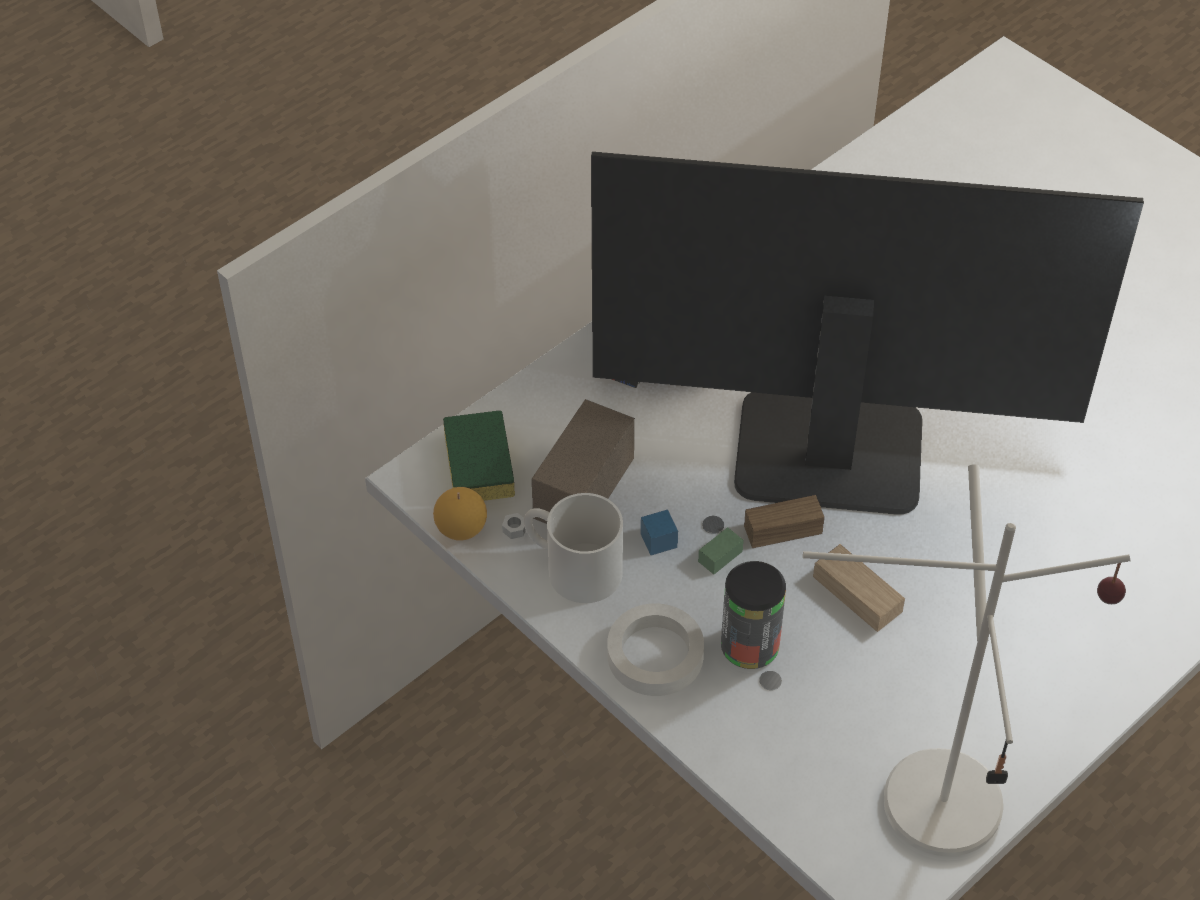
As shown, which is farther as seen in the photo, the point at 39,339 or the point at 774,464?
the point at 39,339

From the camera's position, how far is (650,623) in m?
2.40

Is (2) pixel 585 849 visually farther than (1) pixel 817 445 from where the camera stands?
Yes

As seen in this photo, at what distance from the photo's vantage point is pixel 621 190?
226.0cm

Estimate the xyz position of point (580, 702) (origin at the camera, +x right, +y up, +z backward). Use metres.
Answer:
(-0.031, -0.402, -3.376)

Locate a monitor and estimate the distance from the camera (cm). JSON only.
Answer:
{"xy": [850, 308], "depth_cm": 233.1}

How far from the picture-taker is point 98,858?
126.12 inches

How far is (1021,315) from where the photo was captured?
233.2cm

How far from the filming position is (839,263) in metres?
2.30

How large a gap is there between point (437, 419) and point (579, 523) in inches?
23.93

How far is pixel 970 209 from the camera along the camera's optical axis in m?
2.22

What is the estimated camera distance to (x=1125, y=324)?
269.4cm

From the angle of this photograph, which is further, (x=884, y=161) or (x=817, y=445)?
(x=884, y=161)

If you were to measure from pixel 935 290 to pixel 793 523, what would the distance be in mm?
326

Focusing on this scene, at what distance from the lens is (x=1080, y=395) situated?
242.1cm

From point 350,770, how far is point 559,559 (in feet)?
3.45

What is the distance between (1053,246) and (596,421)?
0.57 metres

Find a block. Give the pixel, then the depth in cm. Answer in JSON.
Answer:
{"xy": [860, 589], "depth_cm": 239.9}

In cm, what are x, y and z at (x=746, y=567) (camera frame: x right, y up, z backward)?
(15.9, -12.8, -230.5)
